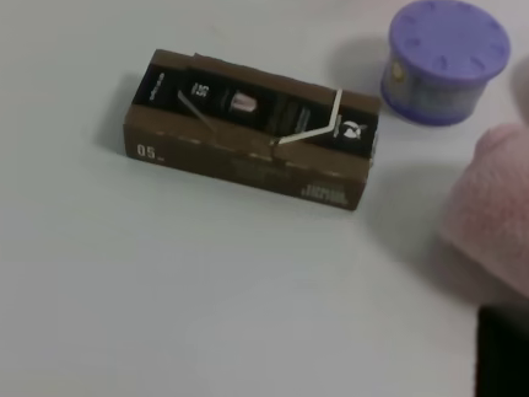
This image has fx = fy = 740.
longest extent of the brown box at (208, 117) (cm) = 15.1
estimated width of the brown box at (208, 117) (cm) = 7.3
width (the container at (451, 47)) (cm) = 6.7
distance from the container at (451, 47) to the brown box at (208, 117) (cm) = 16.3
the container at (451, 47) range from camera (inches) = 18.8
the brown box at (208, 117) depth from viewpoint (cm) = 45.8
